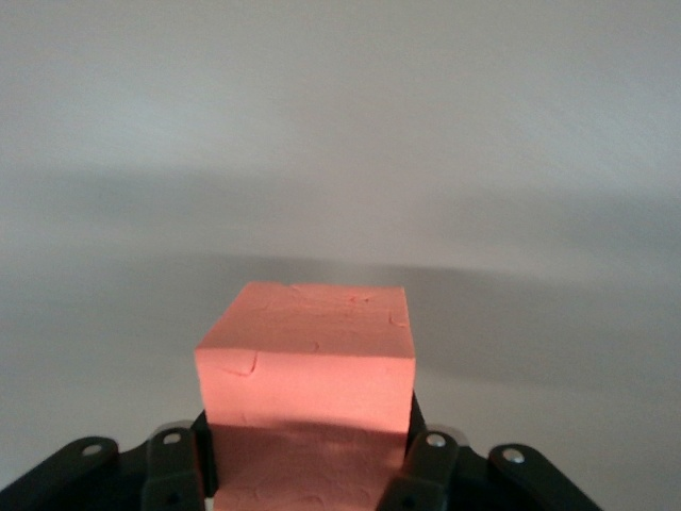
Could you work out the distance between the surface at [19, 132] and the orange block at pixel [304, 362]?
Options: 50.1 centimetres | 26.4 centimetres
26.4 centimetres
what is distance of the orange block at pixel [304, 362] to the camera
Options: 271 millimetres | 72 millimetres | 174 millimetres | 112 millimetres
112 millimetres
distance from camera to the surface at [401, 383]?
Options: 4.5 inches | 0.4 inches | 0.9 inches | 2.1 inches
4.5 inches
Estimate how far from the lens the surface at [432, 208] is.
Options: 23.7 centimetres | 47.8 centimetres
23.7 centimetres
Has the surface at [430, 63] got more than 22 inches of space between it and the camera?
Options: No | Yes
No
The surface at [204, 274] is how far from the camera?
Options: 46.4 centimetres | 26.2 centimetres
26.2 centimetres
